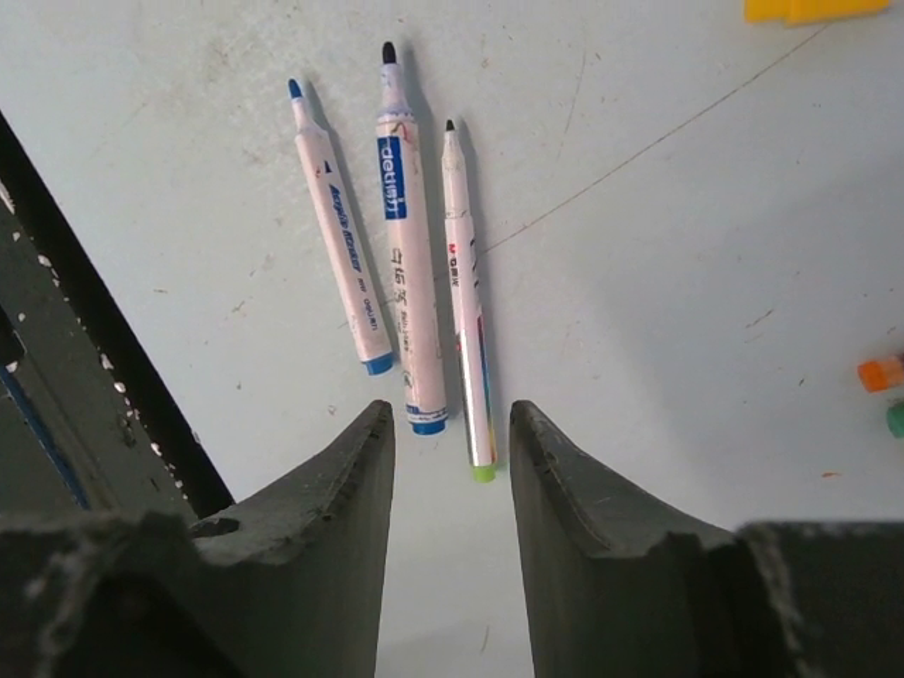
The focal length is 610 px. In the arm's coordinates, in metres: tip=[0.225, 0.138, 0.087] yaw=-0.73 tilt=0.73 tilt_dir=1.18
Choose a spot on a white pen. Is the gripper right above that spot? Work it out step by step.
White pen: pixel (353, 276)
Going straight down, the gripper lands at: (515, 344)
Offset right in the picture ≈ -0.059 m
Offset up in the picture ≈ 0.025 m
Picture right, in the arm's axes = (cos(yaw), sin(yaw)) = (cos(-0.73), sin(-0.73)) = (0.745, -0.667)
Picture up, in the arm's axes = (-sin(yaw), cos(yaw)) = (0.667, 0.745)
Move = offset right · picture right + offset up · picture up = -0.059 · (0.745, -0.667) + 0.025 · (0.667, 0.745) = (-0.027, 0.058) m
New position = tip + move = (0.225, 0.138) + (-0.027, 0.058) = (0.198, 0.196) m
Length of the move = √((-0.027)² + 0.058²) = 0.064 m
Lined up (within 0.02 m)? 0.064 ≥ 0.02, so no
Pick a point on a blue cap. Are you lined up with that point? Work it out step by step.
Blue cap: pixel (379, 366)
Going straight down, the gripper lands at: (515, 344)
Offset right in the picture ≈ -0.051 m
Offset up in the picture ≈ -0.009 m
Picture right, in the arm's axes = (cos(yaw), sin(yaw)) = (cos(-0.73), sin(-0.73)) = (0.745, -0.667)
Picture up, in the arm's axes = (-sin(yaw), cos(yaw)) = (0.667, 0.745)
Move = offset right · picture right + offset up · picture up = -0.051 · (0.745, -0.667) + (-0.009) · (0.667, 0.745) = (-0.044, 0.027) m
New position = tip + move = (0.225, 0.138) + (-0.044, 0.027) = (0.181, 0.165) m
Length of the move = √((-0.044)² + 0.027²) = 0.052 m
Lined up (within 0.02 m)? 0.052 ≥ 0.02, so no
